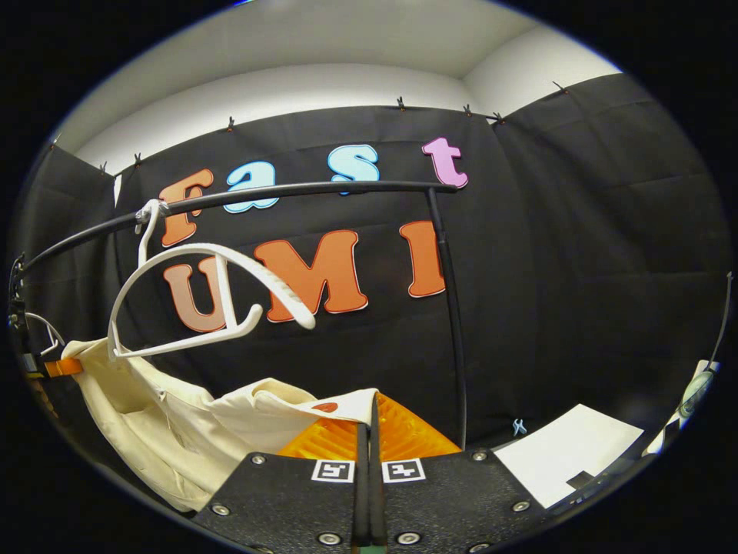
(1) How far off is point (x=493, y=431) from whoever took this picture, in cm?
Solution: 101.7 centimetres
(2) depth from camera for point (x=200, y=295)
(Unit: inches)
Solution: 32.3 inches
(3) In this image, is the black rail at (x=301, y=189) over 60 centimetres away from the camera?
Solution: no
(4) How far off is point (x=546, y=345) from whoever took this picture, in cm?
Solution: 95.8 centimetres
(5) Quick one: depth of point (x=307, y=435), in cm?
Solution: 8.8 centimetres
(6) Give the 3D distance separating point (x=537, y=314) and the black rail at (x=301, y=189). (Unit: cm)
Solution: 123.6 centimetres
